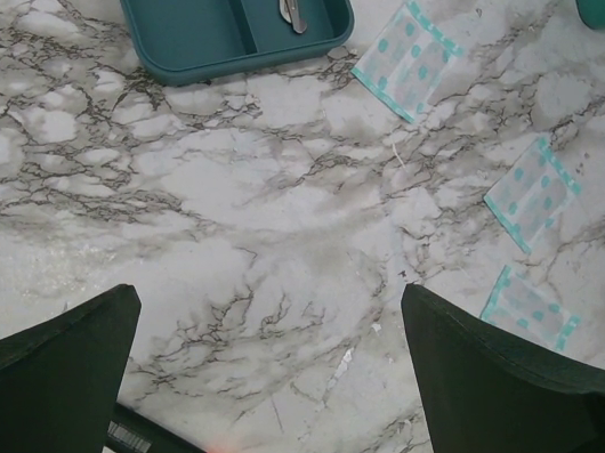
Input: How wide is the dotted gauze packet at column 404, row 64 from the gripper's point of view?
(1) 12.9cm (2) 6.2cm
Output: 2
